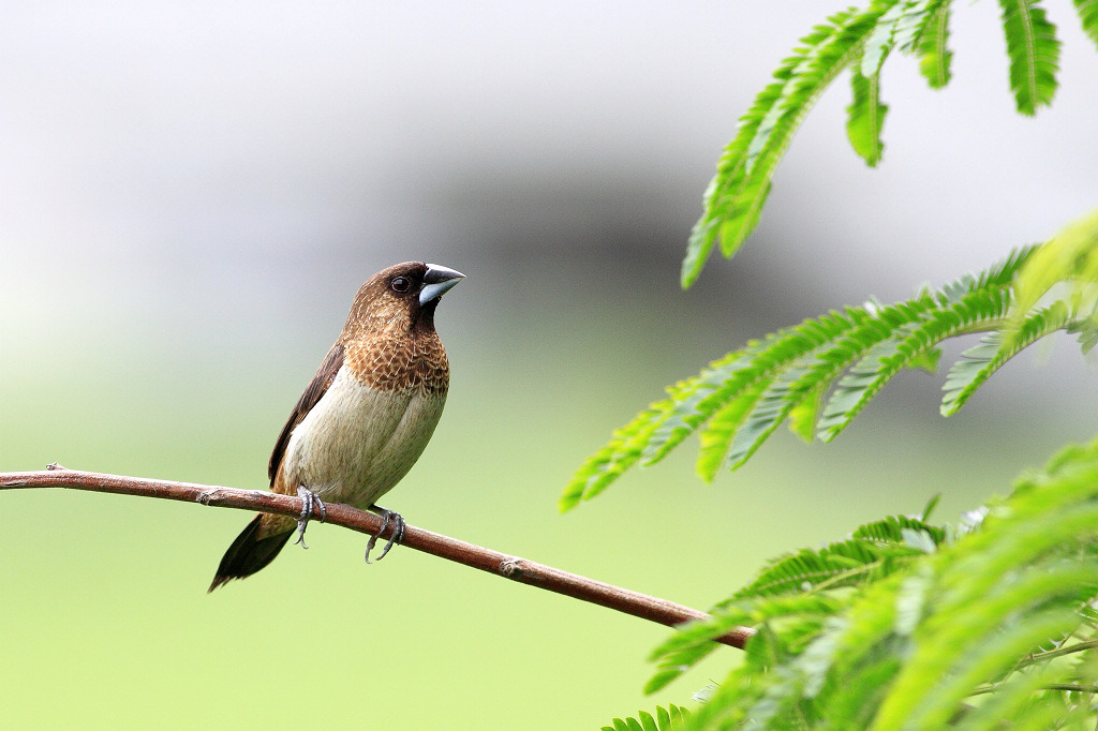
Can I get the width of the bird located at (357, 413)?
roughly 0.036 meters
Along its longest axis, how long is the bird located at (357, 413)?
roughly 0.110 meters
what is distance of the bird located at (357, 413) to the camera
roughly 0.410 meters
